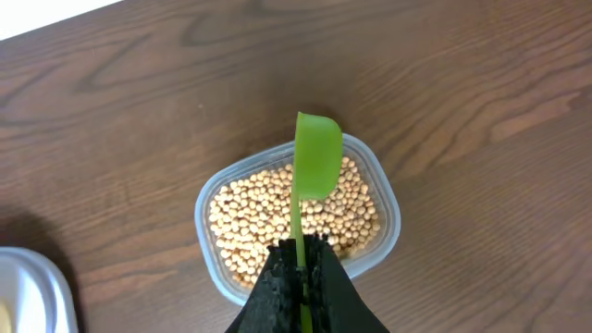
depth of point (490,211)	12 inches
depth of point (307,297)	3 inches
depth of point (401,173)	13 inches
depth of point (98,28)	15 inches
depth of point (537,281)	12 inches
